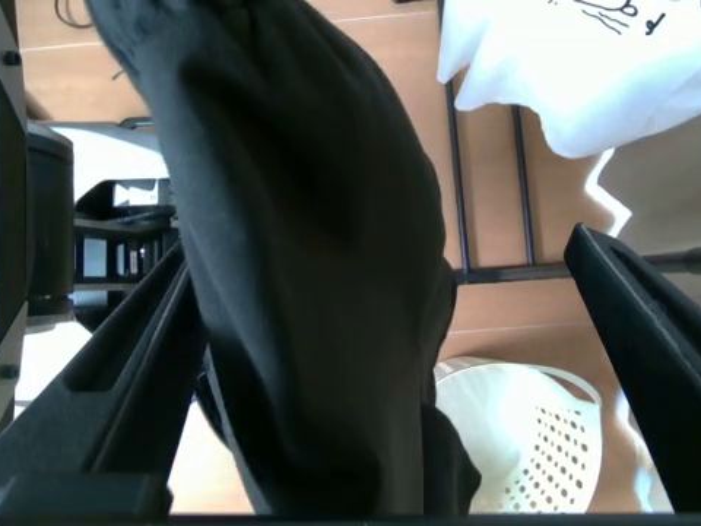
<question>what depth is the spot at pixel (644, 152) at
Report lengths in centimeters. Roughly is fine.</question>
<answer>Maybe 106 centimeters.</answer>
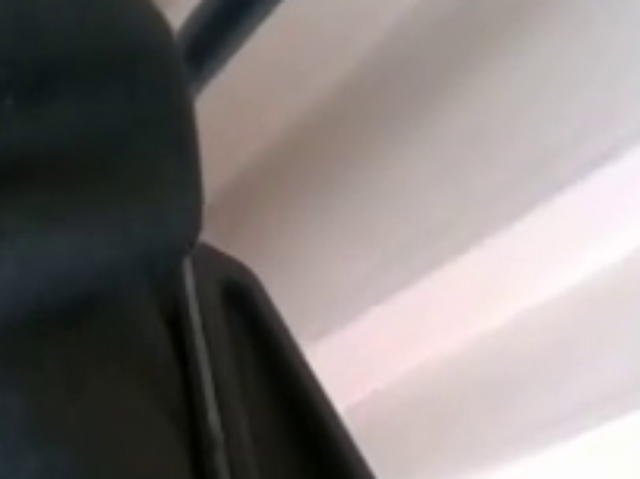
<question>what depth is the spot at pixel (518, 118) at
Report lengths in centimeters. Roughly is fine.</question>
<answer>Maybe 65 centimeters.</answer>
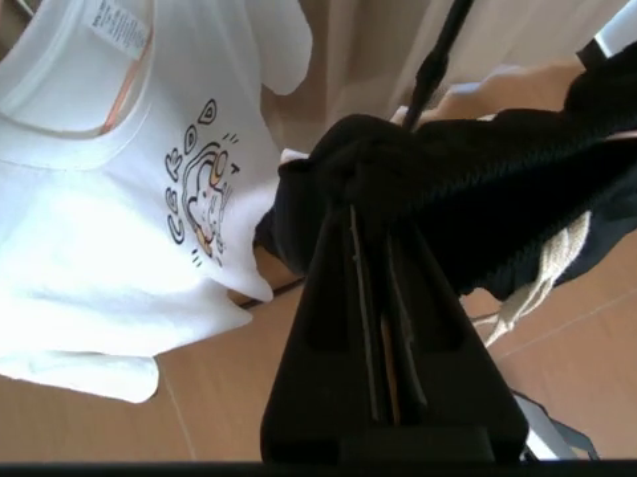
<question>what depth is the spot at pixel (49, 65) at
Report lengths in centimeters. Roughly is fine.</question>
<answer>Maybe 29 centimeters.</answer>
